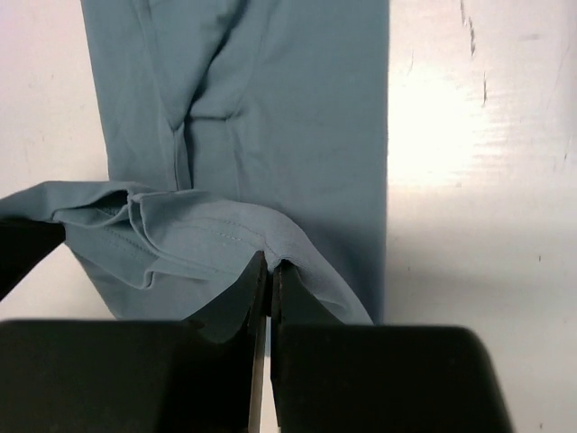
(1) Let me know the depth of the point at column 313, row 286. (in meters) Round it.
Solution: The point at column 313, row 286 sits about 0.14 m away.
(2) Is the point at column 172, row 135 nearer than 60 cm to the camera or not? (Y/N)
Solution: Y
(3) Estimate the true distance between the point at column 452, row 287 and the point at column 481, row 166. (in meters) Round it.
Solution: Looks like 0.09 m.
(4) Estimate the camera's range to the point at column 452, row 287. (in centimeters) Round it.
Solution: Close to 25 cm.
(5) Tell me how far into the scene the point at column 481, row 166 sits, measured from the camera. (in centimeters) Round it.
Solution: Roughly 23 cm from the viewpoint.
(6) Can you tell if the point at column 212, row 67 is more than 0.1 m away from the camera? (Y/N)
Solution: Y
